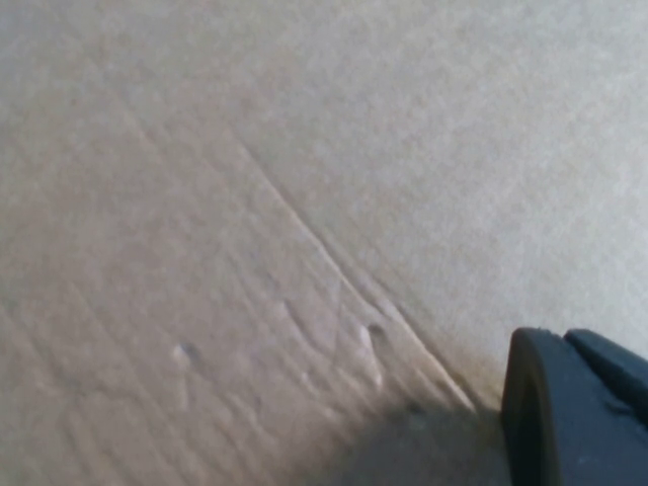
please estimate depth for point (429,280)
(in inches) 5.8
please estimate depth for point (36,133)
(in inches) 5.9
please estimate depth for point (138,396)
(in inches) 4.8
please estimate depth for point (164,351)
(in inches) 5.0
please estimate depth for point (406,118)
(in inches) 6.8
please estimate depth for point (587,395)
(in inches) 3.5
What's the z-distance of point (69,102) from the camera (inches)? 6.1
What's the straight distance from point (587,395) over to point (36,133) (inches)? 5.2
